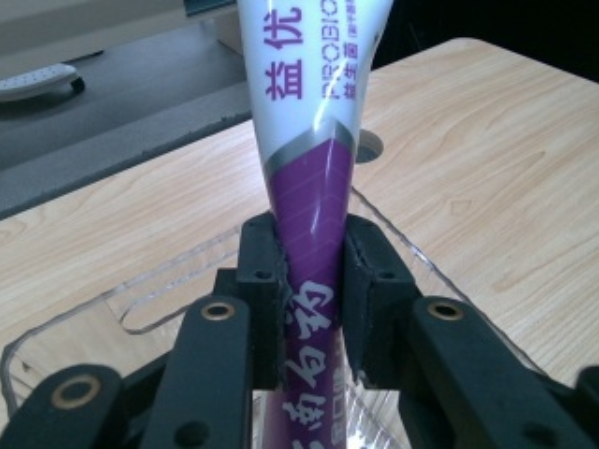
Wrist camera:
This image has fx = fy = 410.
Q: In terms of depth, which comes first from the camera: the spot at pixel 180,57 or the spot at pixel 17,386?
A: the spot at pixel 17,386
Q: Of the two, the spot at pixel 480,111 and the spot at pixel 66,296, which is closest to the camera?
A: the spot at pixel 66,296
Q: How much distance separates the camera from the spot at pixel 412,367 in centimetres? Round it.
A: 7cm
Q: Could you work out the distance between the spot at pixel 412,367 and the spot at pixel 66,180 in centimetres? Round it.
A: 141cm
Q: which of the spot at pixel 66,180 and the spot at pixel 592,339 does the camera see from farther away
A: the spot at pixel 66,180
